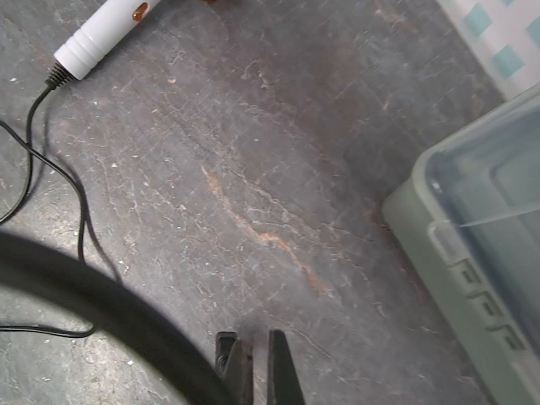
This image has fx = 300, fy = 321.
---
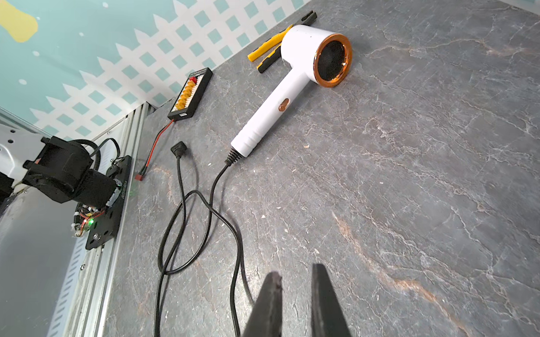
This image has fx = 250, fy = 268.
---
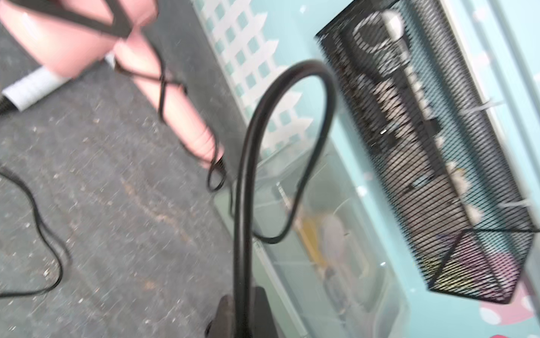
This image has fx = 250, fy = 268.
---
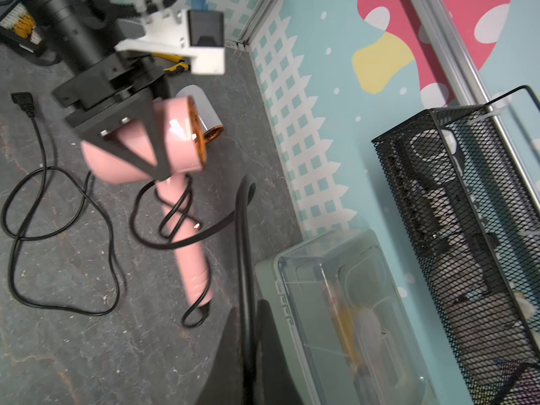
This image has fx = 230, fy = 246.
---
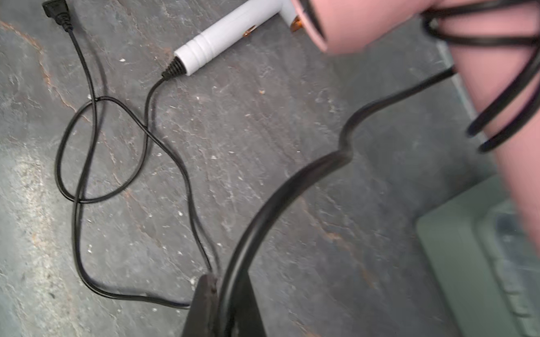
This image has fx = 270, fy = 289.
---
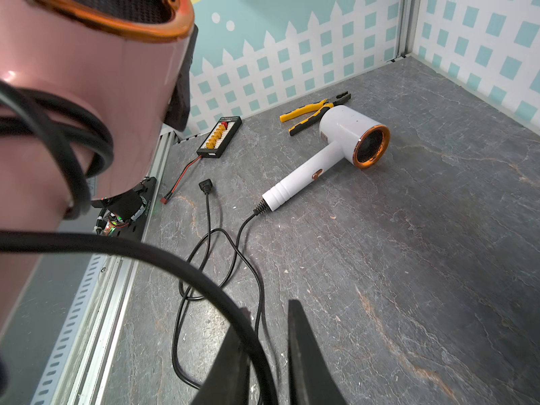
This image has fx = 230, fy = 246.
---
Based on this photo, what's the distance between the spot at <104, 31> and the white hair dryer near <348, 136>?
36.8 centimetres.
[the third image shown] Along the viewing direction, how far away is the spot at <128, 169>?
44.1 centimetres.
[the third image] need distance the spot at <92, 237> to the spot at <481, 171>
61.4 centimetres.
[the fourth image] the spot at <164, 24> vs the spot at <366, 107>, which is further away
The spot at <366, 107>.
